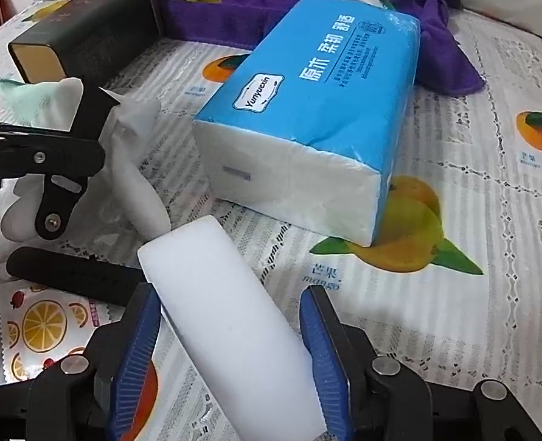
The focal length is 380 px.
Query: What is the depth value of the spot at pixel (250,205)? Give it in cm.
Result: 19.4cm
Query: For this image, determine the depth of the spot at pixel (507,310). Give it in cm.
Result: 15.5cm
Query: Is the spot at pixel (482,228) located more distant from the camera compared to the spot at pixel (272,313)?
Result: yep
